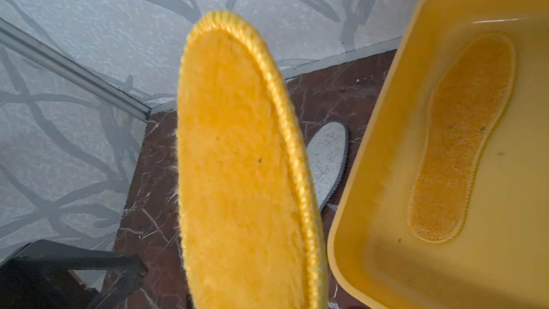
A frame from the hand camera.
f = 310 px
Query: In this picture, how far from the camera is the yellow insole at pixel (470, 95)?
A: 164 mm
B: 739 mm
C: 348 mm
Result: C
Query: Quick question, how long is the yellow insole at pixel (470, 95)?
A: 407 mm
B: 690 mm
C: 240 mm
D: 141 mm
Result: C
